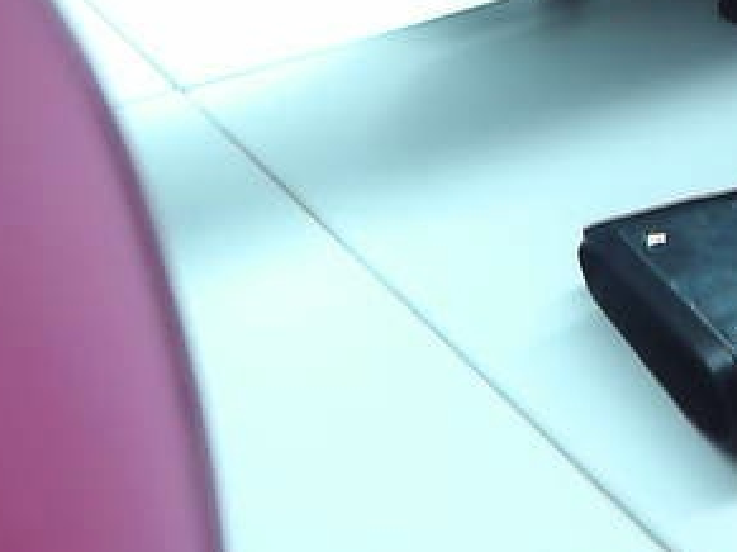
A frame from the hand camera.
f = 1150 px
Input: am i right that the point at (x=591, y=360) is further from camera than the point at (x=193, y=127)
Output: No
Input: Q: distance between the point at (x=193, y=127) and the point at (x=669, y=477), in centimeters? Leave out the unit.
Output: 23.7
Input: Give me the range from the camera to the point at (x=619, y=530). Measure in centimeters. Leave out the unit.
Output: 28.4
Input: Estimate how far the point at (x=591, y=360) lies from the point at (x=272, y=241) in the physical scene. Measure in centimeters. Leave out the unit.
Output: 11.3
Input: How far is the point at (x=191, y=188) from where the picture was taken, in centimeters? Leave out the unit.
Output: 41.5
